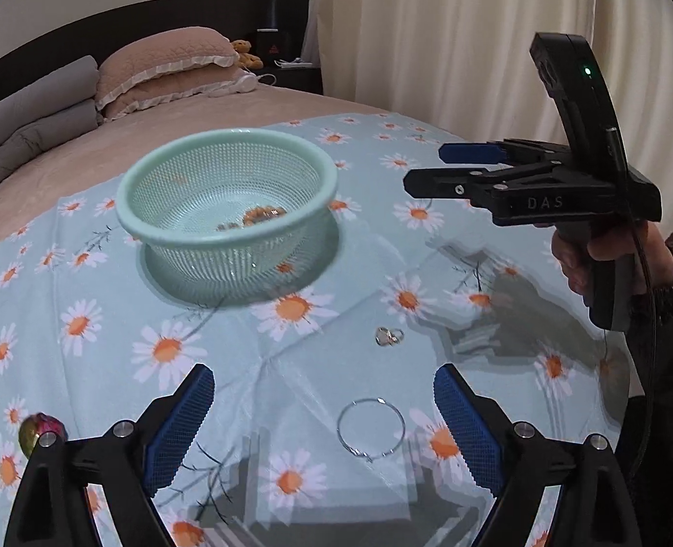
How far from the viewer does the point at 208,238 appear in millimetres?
184

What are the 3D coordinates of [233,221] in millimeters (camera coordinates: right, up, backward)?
(-112, 58, -313)

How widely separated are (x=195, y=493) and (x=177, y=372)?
8.7 centimetres

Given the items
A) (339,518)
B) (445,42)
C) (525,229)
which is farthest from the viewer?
(445,42)

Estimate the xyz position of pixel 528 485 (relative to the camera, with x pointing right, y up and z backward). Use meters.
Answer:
(0.047, -0.049, -0.047)

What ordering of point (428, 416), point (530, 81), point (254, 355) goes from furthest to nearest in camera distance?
point (530, 81) > point (254, 355) > point (428, 416)

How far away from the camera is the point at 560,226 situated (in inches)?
6.32

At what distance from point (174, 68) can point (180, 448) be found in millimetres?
1376

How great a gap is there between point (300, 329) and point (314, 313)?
19 mm

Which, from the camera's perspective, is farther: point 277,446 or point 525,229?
point 525,229

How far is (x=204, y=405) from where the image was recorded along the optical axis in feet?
0.321

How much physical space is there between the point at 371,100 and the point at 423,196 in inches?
58.04

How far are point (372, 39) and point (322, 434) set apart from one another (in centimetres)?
163.9

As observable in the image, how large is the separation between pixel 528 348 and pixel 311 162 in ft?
0.917

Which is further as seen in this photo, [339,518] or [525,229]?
[525,229]

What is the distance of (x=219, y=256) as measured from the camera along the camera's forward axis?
0.206 metres

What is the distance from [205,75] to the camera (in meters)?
1.018

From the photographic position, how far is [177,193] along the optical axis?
0.310 metres

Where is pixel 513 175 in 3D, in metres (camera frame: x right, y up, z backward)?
(0.094, 0.052, -0.134)

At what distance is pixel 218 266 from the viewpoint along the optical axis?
22.2 centimetres

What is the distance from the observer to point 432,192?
6.87 inches

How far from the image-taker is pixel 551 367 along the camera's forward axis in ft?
0.688
